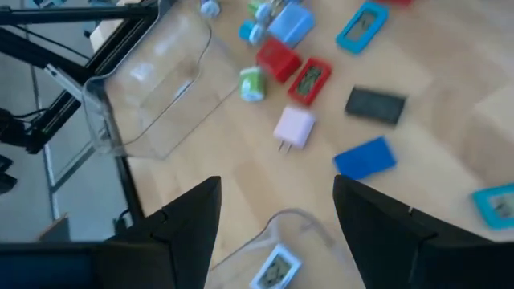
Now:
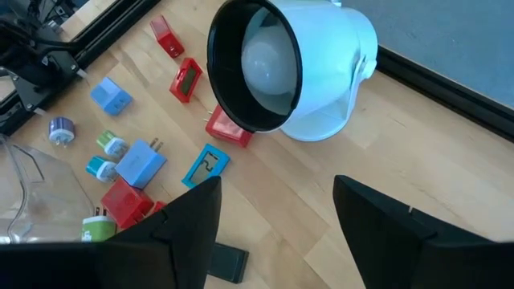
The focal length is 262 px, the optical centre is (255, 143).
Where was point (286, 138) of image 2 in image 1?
out of view
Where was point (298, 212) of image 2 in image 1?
[471, 63]
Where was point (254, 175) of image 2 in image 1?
[418, 31]
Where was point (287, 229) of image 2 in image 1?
[456, 80]
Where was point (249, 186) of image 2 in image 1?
[410, 42]
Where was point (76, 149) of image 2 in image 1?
[223, 22]
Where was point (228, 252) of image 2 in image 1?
[387, 97]
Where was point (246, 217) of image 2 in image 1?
[405, 71]
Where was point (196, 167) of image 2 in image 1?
[351, 25]
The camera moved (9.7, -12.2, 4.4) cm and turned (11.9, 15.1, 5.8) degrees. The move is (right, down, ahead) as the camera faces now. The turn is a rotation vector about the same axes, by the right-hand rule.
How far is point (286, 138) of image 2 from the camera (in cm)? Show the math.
Match in image 1: out of view, so can't triangulate
Depth by eye: about 34.5 cm
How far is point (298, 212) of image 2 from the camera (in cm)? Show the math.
Match in image 1: (471, 63)
Lens distortion: small
With the camera's turn undone = (471, 63) rotated by (-11.9, -15.1, -5.8) degrees = (363, 113)
Parallax in y = 113 - 212 = -99 px
Pixels from centre = 113 - 143 = -30 px
Depth = (focal length * move down - pixels from centre * move ahead) / parallax = (262 * (-12.2) - (-30) * 4.4) / (-99) = (-3196.4 - (-132)) / (-99) = -3064.4 / (-99) = 31.0 cm
